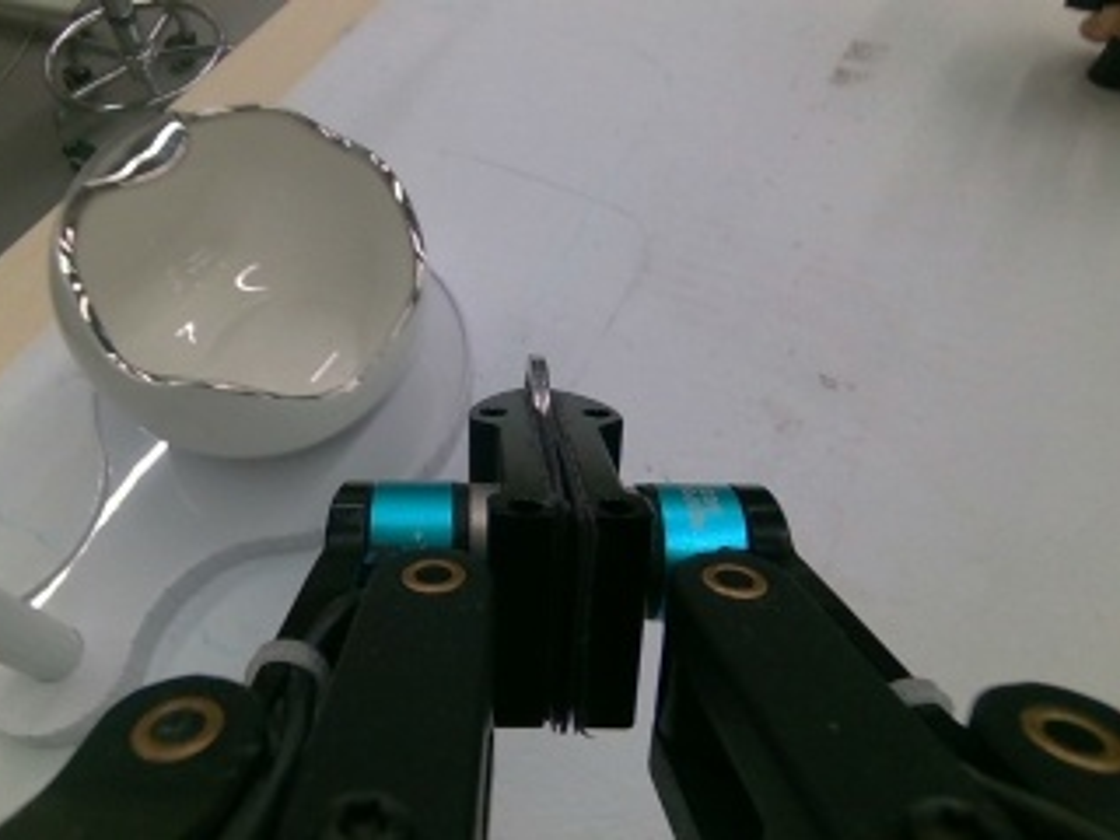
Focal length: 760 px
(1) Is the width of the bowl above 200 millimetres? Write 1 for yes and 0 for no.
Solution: 0
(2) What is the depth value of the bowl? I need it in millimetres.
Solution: The depth is 335 millimetres.
